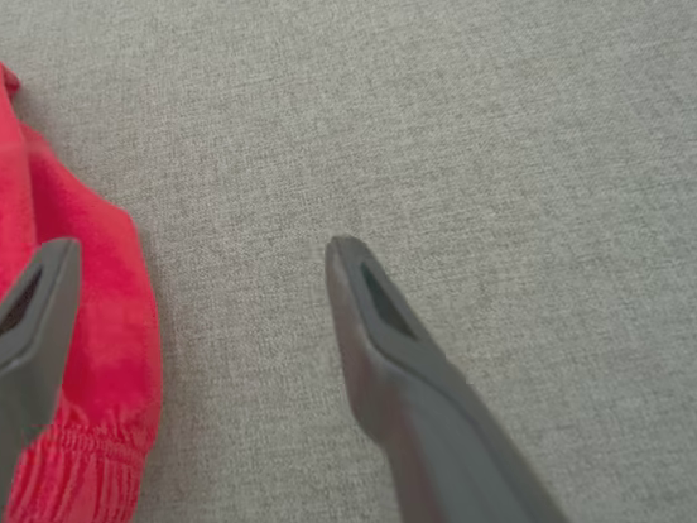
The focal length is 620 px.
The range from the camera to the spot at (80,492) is 118 mm.
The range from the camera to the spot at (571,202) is 171 mm.
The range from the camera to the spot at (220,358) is 158 mm.
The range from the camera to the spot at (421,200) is 174 mm.
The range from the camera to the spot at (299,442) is 148 mm.
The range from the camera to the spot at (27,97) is 208 mm.
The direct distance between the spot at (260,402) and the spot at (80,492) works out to 48 mm.
